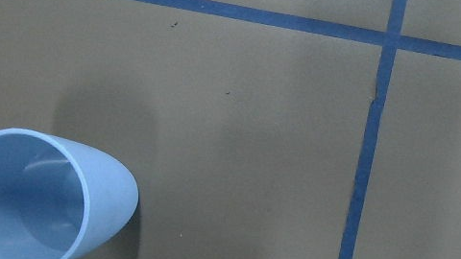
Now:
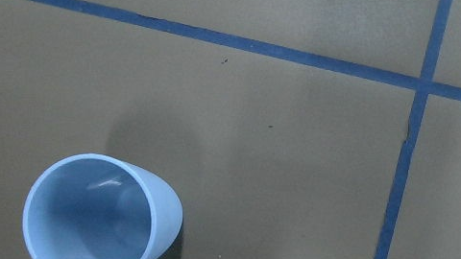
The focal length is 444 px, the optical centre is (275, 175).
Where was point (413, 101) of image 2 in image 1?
[380, 57]
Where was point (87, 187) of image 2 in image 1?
[25, 166]
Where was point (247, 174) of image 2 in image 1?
[205, 146]
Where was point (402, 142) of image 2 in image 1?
[370, 103]
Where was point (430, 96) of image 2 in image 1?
[399, 51]
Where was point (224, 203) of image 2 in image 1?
[182, 179]
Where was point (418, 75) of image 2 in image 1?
[384, 29]
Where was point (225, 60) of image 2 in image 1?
[174, 24]
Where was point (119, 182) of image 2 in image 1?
[64, 161]
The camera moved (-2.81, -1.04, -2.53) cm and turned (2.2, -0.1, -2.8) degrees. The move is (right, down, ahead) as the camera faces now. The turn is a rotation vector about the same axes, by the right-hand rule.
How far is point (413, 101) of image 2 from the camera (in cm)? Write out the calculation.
Match in image 1: (380, 57)
Lens distortion: small
With the camera's turn undone = (380, 57) rotated by (-2.2, 0.1, 2.8) degrees = (385, 80)
Parallax in x = 385 − 413 = -28 px
Pixels from centre = 385 − 275 = 110 px
Depth = (focal length × move right − pixels from centre × move ahead) ÷ parallax = (444 × (-2.81) − 110 × (-2.53)) ÷ (-28) = (-1247.64 − (-278.3)) ÷ (-28) = -969.34 ÷ (-28) = 34.6 cm
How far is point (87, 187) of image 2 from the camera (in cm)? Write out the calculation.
Match in image 1: (25, 166)
Lens distortion: small
With the camera's turn undone = (25, 166) rotated by (-2.2, 0.1, 2.8) degrees = (26, 171)
Parallax in x = 26 − 87 = -61 px
Pixels from centre = 26 − 275 = -249 px
Depth = (focal length × move right − pixels from centre × move ahead) ÷ parallax = (444 × (-2.81) − (-249) × (-2.53)) ÷ (-61) = (-1247.64 − 629.97) ÷ (-61) = -1877.61 ÷ (-61) = 30.8 cm
